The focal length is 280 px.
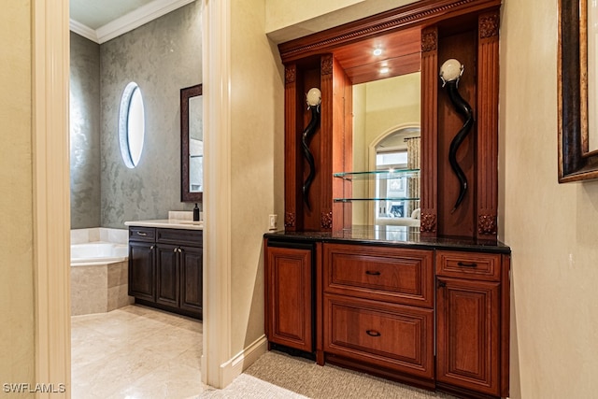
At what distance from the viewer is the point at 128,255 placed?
11.0 ft

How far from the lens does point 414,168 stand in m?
2.30

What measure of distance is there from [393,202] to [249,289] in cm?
139

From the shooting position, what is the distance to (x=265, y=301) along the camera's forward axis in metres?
2.28

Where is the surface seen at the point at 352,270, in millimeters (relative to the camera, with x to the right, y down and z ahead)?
(372, 492, 1931)

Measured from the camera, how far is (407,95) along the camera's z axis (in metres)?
2.42

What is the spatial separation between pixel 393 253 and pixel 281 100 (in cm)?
162

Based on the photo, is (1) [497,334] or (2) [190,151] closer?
(1) [497,334]

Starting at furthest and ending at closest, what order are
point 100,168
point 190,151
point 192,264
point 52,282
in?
point 100,168
point 190,151
point 192,264
point 52,282

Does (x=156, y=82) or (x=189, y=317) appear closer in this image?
(x=189, y=317)

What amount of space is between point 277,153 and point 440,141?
131 cm

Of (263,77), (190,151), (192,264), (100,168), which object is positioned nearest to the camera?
(263,77)

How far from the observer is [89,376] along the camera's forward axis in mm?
1937

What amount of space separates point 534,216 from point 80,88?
17.7ft

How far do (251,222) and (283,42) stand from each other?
5.20 feet

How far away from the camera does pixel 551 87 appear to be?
3.17ft

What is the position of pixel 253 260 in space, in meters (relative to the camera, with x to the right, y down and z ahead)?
(-0.35, 0.47, 2.18)

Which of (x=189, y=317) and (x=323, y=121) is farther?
(x=189, y=317)

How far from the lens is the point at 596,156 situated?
64 centimetres

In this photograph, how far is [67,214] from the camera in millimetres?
1062

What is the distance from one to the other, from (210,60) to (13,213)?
140cm

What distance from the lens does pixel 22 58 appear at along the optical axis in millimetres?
942

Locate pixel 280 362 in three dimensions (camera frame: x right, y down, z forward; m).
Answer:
(-0.14, 1.23, 2.11)
